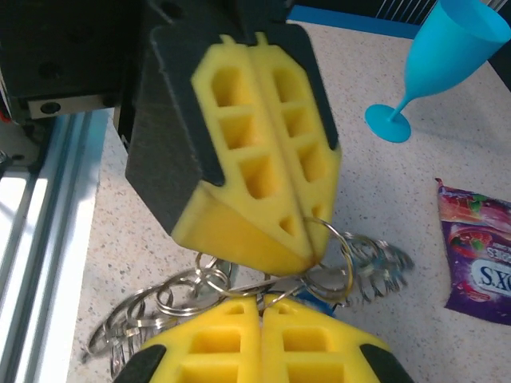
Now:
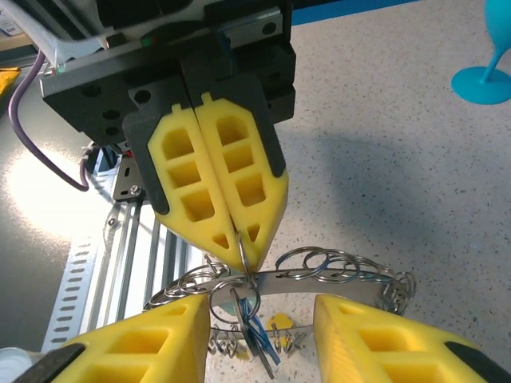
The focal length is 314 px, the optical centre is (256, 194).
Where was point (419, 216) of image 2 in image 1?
hidden
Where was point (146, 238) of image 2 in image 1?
[5, 225]
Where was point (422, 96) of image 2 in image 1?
[341, 120]
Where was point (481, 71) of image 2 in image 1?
[389, 111]
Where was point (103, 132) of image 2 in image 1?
moved
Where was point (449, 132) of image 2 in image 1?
[360, 160]
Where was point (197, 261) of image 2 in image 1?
[79, 261]
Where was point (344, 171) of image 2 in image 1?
hidden
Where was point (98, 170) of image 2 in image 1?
out of view
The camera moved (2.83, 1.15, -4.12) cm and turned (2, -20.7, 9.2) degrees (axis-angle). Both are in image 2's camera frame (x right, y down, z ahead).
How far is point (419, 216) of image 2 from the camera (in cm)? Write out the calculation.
Same point in image 1: hidden, so can't triangulate
Depth ≈ 33.4 cm
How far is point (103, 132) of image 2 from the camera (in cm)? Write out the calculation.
Same point in image 1: it moved, so can't triangulate
Depth ≈ 13.8 cm
